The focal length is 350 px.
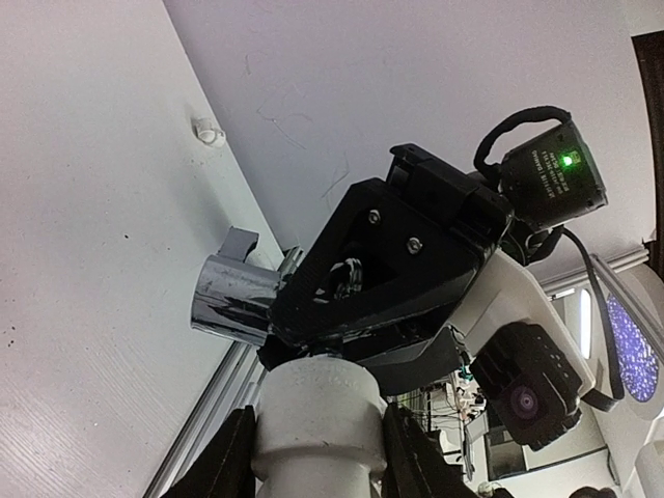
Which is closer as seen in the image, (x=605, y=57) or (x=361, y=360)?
(x=361, y=360)

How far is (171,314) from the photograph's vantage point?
1.531 feet

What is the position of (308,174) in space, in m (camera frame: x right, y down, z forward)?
(-0.033, -0.154, 0.789)

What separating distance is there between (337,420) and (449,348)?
5.345 ft

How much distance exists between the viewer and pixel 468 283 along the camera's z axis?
0.445 feet

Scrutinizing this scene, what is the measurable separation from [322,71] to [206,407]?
2.168 ft

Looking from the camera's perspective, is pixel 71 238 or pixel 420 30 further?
pixel 420 30

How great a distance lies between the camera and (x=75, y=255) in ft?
1.134

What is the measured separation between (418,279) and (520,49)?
0.704 metres

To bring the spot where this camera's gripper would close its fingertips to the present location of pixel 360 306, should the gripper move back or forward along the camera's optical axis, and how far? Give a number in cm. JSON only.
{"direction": "forward", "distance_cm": 2.7}

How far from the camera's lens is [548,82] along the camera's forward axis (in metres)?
0.583

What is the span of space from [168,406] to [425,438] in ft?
1.429

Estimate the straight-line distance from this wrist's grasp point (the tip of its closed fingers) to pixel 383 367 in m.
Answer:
1.535

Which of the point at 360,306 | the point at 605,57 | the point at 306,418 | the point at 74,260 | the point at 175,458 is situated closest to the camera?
the point at 306,418

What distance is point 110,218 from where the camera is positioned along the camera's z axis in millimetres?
411

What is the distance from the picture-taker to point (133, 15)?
1.724 ft

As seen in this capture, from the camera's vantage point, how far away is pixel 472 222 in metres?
0.142

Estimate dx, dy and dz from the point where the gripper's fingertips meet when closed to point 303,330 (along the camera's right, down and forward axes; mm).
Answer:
(-7, -23, 19)

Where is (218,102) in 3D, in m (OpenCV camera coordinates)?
(-0.242, -0.324, 0.747)

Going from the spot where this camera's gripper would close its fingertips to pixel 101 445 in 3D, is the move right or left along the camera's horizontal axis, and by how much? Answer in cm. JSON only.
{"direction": "left", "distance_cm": 24.5}

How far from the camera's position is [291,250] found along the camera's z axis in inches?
34.21

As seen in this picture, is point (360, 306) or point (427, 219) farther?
point (427, 219)

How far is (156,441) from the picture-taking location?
36.1cm

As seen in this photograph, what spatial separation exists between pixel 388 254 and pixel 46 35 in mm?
554

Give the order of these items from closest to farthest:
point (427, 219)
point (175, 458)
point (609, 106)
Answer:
point (427, 219) → point (175, 458) → point (609, 106)

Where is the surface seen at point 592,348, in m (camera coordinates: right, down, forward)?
(3.422, 1.333, 3.447)

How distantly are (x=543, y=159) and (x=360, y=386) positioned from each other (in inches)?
6.45
